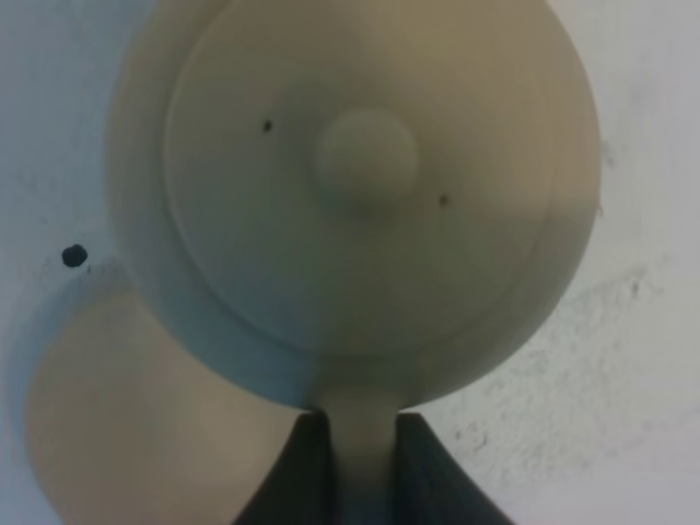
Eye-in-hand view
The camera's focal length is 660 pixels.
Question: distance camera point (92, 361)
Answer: Roughly 20.7 centimetres

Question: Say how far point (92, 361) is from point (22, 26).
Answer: Roughly 9.9 centimetres

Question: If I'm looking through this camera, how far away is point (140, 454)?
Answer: Roughly 21.4 centimetres

